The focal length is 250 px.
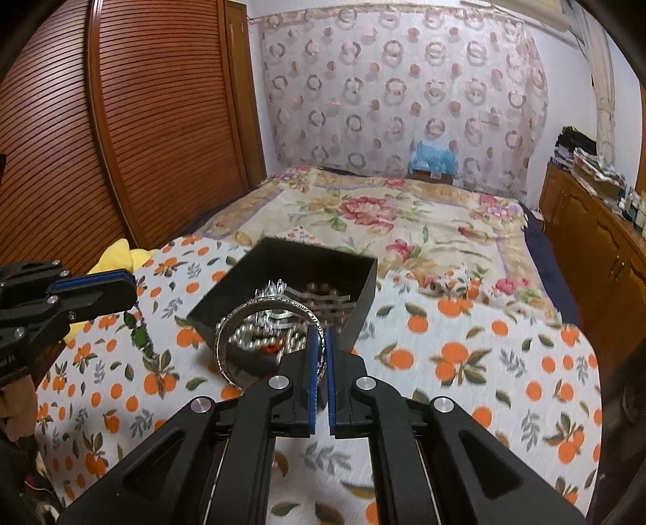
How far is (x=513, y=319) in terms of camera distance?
0.689 ft

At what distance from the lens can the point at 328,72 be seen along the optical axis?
1.48 meters

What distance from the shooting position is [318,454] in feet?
0.49

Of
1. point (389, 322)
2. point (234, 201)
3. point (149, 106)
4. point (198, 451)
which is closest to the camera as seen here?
point (198, 451)

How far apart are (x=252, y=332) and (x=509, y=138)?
2.04m

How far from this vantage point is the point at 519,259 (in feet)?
2.30

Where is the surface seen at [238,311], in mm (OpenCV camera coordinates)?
(-48, 22, 136)

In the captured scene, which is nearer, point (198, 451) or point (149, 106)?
point (198, 451)

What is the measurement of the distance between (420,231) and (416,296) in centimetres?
69.5

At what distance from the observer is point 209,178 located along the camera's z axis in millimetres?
1031

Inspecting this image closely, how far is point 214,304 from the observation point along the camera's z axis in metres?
0.22

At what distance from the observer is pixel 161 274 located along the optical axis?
13.07 inches

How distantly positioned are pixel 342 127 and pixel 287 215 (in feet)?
4.03

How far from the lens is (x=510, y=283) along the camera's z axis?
61.8 cm

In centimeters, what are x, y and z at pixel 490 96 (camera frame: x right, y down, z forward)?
(120.9, -126.0, 112.2)

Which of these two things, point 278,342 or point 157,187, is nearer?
point 278,342

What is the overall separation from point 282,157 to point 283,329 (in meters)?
2.23

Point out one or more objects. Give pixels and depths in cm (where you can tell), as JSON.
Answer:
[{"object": "black box", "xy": [363, 291], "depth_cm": 19.7}, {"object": "silver bangle", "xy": [269, 323]}, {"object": "orange-print sheet", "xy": [485, 364], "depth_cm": 18.3}, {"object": "floral quilt", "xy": [384, 218], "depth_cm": 95.6}]
